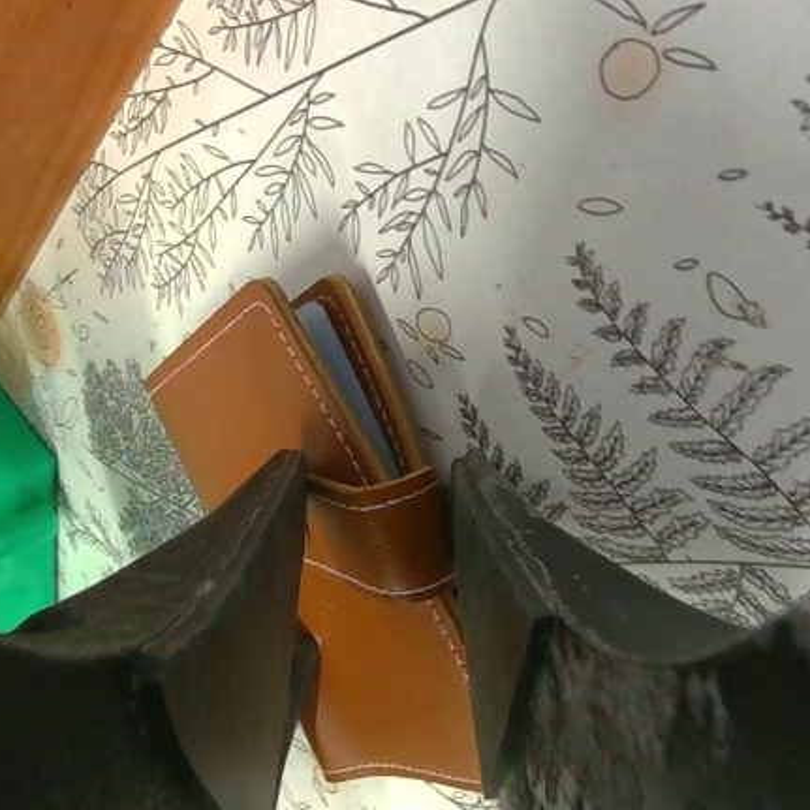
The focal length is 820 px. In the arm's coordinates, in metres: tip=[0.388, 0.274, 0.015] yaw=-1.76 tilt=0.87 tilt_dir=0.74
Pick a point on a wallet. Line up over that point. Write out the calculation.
Wallet: pixel (273, 382)
Where the gripper would land: (378, 468)
Error right in the picture: about -0.025 m
Error up in the picture: about 0.012 m
Picture right, in the arm's axes = (cos(yaw), sin(yaw)) = (cos(-1.76), sin(-1.76)) = (-0.188, -0.982)
Picture up, in the arm's axes = (-sin(yaw), cos(yaw)) = (0.982, -0.188)
Move = error right * picture right + error up * picture up = -0.025 * (-0.188, -0.982) + 0.012 * (0.982, -0.188) = (0.016, 0.022) m
New position = tip + move = (0.388, 0.274) + (0.016, 0.022) = (0.404, 0.296) m
Distance to move = sqrt(0.016^2 + 0.022^2) = 0.027 m
Lined up to begin with (within 0.02 m)? 0.027 >= 0.02, so no
